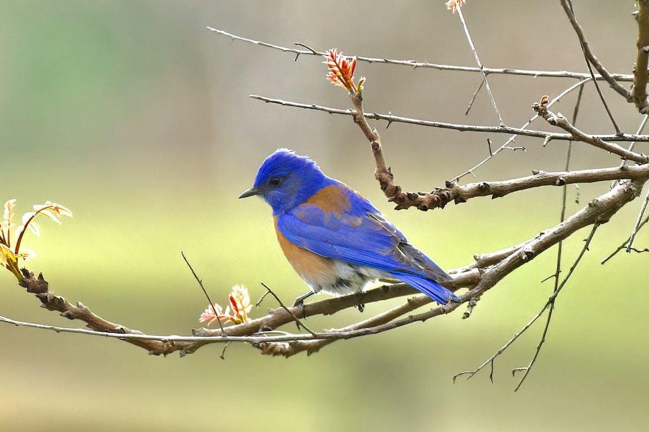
Between the western bluebird located at (338, 231) and the thorny branch located at (377, 324), how far is it? Give it in meters. Answer in a sentence. -> They're about 0.149 m apart.
How far is the thin twig located at (434, 66) from where the picture was taken? Give it in meters. Answer in a sentence. -> The depth is 0.619 m.
How much distance separates the camera from the thorny branch located at (377, 324)? Give it in meters. Answer in a sentence. -> The thorny branch located at (377, 324) sits about 0.598 m away.
Is the spot at pixel (304, 167) further away from the camera than the spot at pixel (239, 298)? Reply YES or NO. -> YES
Estimate the real-world distance between the spot at pixel (285, 188) and the thin twig located at (434, 66). Give it in meters. Tell me briefly. -> roughly 0.194 m
